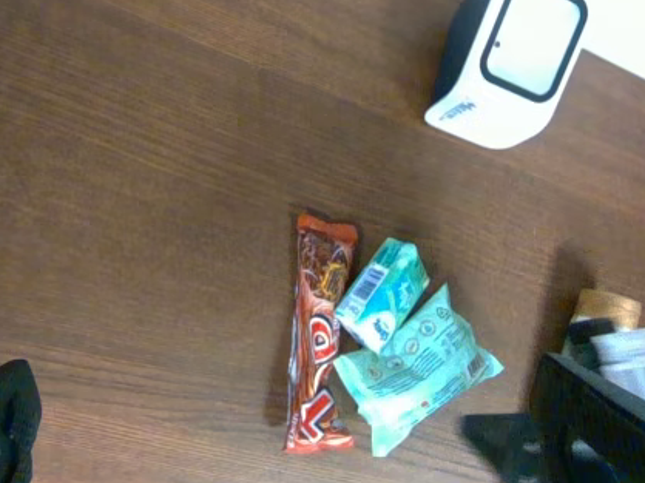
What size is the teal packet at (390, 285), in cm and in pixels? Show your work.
Real size ≈ 8.3 cm
Edge pixels: (353, 336), (416, 250)
Size in pixels = √((416 - 353)² + (336 - 250)²) = 107 px
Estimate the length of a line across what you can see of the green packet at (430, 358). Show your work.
Real size ≈ 10.9 cm
Edge pixels: (359, 408), (471, 331)
Size in pixels = √((471 - 359)² + (408 - 331)²) = 136 px
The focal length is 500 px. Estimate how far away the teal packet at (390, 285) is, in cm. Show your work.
Distance = focal length · real size / size in pixels = 500 · 8.3 / 107 = 38.8 cm
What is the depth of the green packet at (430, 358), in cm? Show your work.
Distance = focal length · real size / size in pixels = 500 · 10.9 / 136 = 40.1 cm
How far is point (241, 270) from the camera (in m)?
0.382
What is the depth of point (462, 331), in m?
0.396
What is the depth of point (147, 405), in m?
0.353
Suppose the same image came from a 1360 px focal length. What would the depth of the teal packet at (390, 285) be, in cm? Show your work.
Distance = focal length · real size / size in pixels = 1360 · 8.3 / 107 = 105.5 cm
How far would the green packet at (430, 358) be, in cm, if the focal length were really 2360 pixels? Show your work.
Distance = focal length · real size / size in pixels = 2360 · 10.9 / 136 = 189.1 cm
